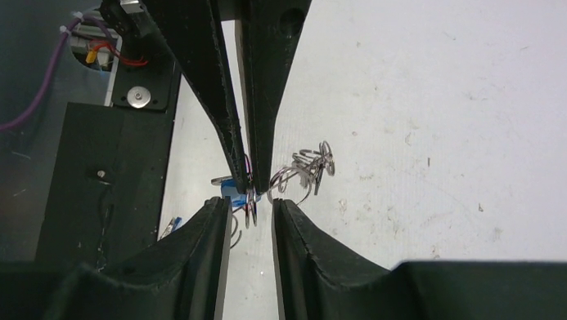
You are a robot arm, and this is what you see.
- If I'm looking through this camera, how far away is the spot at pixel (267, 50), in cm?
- around 10.9 centimeters
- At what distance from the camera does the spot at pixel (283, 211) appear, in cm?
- around 12.4 centimeters
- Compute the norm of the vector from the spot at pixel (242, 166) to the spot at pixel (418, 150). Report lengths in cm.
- around 41.0 centimeters
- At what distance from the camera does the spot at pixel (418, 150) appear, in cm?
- around 50.0 centimeters
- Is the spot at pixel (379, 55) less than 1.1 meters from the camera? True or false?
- true
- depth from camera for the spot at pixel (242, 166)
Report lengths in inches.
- around 5.6 inches
